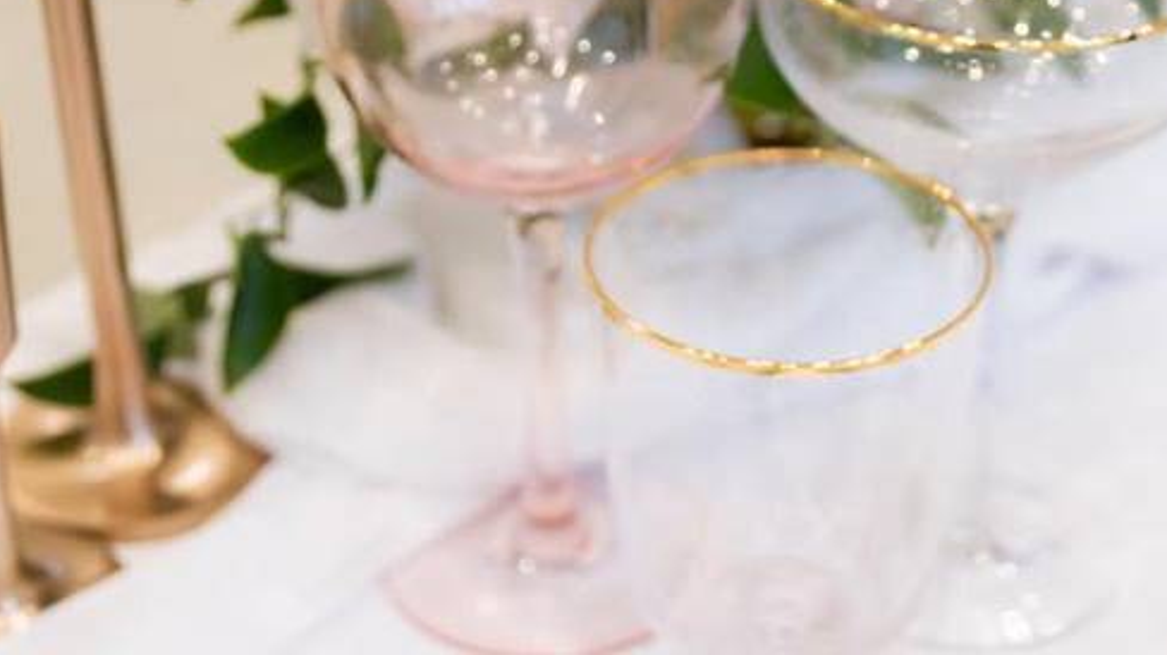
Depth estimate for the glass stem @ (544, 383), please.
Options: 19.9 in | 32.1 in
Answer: 32.1 in
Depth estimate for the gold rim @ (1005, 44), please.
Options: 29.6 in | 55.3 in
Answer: 29.6 in
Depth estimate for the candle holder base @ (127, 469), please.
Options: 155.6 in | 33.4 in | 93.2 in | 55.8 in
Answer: 33.4 in
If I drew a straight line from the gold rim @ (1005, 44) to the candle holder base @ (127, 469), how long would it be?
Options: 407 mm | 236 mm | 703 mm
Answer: 236 mm
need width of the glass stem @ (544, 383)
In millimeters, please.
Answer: 9 mm.
